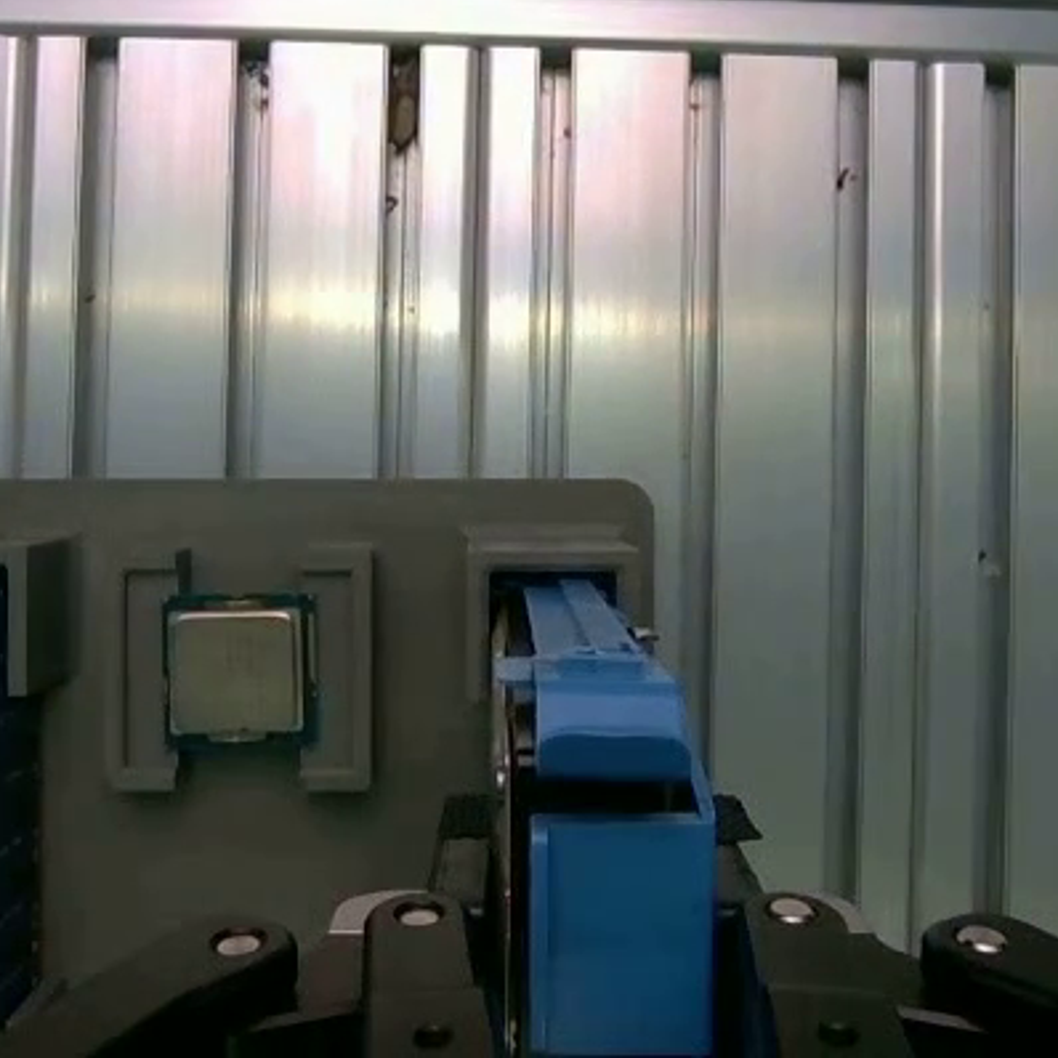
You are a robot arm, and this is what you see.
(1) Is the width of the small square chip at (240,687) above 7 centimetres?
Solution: no
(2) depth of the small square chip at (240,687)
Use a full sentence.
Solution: Relative to the camera, the small square chip at (240,687) sits at a depth of 25.3 centimetres.
